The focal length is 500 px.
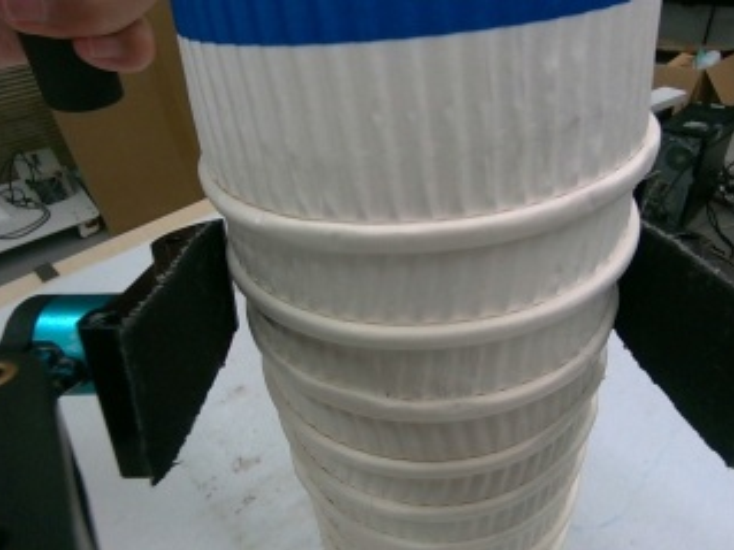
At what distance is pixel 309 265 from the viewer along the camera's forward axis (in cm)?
6.7

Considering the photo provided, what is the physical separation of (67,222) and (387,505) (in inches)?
87.50

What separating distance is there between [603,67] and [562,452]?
6.9 centimetres

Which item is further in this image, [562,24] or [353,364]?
[353,364]

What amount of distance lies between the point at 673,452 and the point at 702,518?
0.05 metres

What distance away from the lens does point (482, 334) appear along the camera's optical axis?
0.219 feet

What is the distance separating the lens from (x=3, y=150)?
7.537 feet

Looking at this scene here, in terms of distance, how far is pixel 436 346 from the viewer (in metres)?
0.07

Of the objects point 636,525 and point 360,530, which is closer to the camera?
point 360,530

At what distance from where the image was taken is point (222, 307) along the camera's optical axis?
102mm

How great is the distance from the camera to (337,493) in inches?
3.80

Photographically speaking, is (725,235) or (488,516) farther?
(725,235)

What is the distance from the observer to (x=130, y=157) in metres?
1.94

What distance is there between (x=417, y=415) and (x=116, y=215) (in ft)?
7.22

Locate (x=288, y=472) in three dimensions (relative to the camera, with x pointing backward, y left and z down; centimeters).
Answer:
(-37.0, 5.7, 14.6)

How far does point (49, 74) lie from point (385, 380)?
14.5 centimetres

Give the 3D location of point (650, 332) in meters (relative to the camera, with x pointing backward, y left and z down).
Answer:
(-0.092, -0.053, 0.011)

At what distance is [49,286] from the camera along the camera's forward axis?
61.1 centimetres

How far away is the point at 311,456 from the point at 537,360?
4.9cm

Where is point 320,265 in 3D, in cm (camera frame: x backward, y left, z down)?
(-6.6, 0.6, -0.1)

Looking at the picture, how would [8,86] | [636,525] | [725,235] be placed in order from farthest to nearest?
1. [8,86]
2. [725,235]
3. [636,525]

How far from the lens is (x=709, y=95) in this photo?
6.696ft

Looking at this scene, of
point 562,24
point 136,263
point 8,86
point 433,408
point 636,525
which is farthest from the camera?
point 8,86
